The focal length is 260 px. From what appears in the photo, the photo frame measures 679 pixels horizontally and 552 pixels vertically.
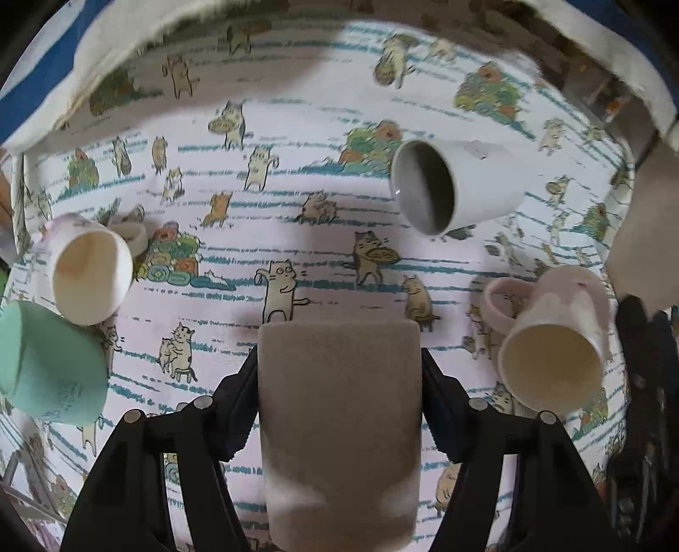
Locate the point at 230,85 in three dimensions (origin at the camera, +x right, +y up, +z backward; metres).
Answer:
(-0.100, 0.183, -0.174)

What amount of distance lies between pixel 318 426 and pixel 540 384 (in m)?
0.17

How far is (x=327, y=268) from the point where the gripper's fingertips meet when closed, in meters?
0.08

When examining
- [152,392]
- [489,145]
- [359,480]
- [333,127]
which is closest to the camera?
[359,480]

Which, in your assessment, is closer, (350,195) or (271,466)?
(271,466)

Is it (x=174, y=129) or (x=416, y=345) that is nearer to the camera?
(x=416, y=345)

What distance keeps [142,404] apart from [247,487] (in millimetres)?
96

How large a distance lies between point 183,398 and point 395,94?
0.30 m

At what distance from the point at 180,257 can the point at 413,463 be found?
217 mm

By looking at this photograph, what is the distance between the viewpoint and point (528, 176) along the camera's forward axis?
0.23 m

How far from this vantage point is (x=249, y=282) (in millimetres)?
188

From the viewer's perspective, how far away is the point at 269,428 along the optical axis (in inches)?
3.17

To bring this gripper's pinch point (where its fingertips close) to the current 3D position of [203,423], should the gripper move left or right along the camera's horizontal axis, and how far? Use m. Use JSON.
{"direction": "left", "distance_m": 0.041}

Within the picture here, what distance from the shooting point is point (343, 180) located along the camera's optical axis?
0.800ft

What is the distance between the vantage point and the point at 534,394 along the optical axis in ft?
0.47

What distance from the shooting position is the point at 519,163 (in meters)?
0.19

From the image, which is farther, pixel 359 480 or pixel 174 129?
pixel 174 129

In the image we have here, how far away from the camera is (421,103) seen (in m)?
0.19

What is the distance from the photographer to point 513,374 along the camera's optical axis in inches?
6.11

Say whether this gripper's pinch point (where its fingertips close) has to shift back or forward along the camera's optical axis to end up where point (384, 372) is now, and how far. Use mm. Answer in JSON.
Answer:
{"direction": "back", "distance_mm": 45}

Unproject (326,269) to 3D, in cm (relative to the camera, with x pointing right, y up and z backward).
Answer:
(-0.9, 1.1, -19.9)

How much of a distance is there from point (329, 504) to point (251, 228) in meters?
0.20

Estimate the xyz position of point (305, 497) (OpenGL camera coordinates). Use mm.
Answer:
(-12, -78, -71)

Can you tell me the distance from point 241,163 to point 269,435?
24.9 centimetres

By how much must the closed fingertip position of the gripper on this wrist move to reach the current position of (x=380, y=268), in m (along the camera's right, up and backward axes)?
(0.033, 0.047, -0.073)

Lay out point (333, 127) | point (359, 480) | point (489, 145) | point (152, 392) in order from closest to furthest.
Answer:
point (359, 480) → point (152, 392) → point (489, 145) → point (333, 127)

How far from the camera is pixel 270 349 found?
89 millimetres
